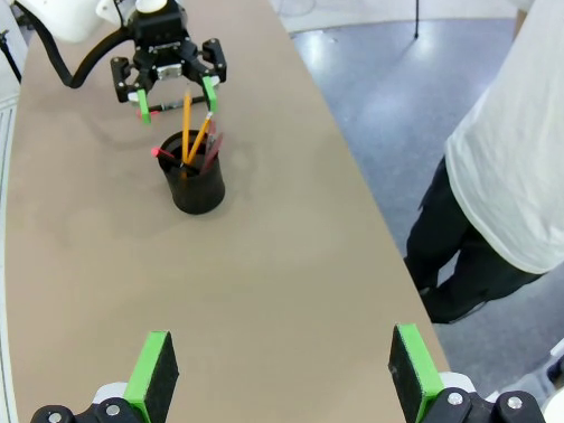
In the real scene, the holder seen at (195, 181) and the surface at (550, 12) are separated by 55.0 cm, point to point.
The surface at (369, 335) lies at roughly 51.4 cm from the camera.
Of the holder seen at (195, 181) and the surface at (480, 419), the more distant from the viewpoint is the holder seen at (195, 181).
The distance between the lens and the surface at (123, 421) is 8.7 cm.
